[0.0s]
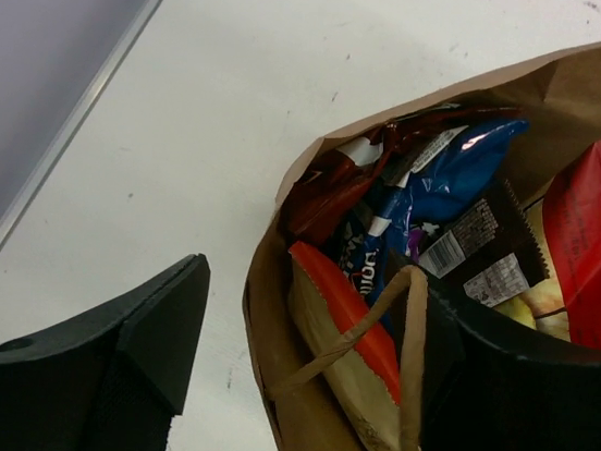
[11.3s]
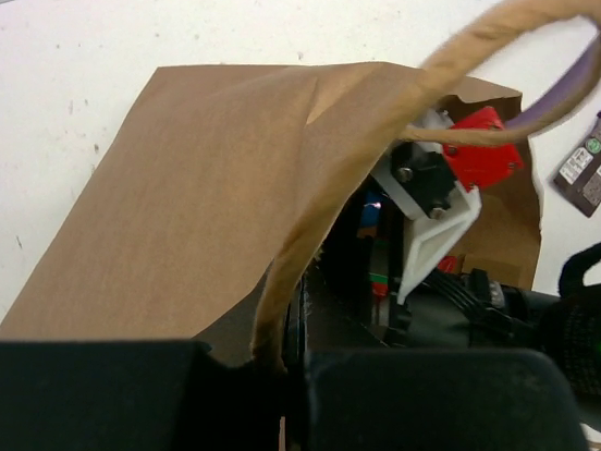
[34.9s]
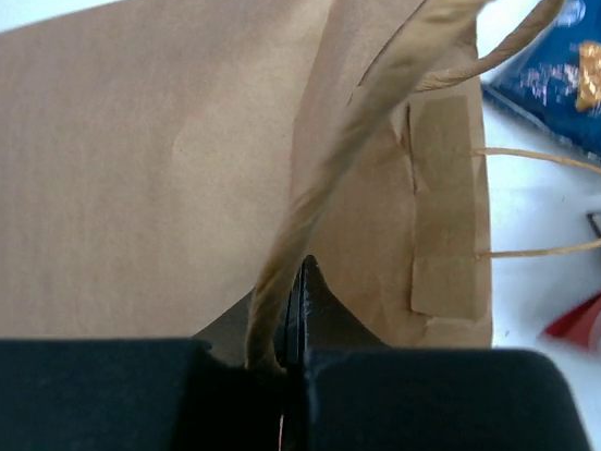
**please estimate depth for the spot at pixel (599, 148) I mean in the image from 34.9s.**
13.4 inches, roughly.

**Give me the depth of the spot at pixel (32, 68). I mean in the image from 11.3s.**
Maybe 17.9 inches.

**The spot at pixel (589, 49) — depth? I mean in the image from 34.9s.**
About 13.2 inches from the camera.

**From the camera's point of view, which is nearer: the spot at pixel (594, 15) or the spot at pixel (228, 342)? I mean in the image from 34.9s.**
The spot at pixel (228, 342) is closer.

